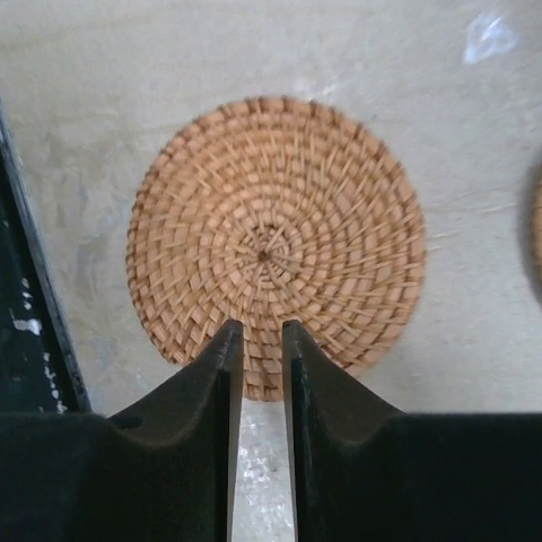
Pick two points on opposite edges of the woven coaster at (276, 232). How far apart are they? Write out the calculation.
Real size ≈ 10.8 cm
Edges: (142, 184), (413, 309)
Size in pixels = sqrt((413 - 142)^2 + (309 - 184)^2) = 298 px
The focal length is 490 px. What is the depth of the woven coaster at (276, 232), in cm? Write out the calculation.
Distance from the camera = focal length * real size / size in pixels = 490 * 10.8 / 298 = 17.8 cm
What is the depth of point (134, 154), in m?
0.186
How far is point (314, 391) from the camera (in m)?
0.089
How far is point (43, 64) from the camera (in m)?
0.192
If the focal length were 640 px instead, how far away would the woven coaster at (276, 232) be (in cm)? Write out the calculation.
Distance from the camera = focal length * real size / size in pixels = 640 * 10.8 / 298 = 23.2 cm
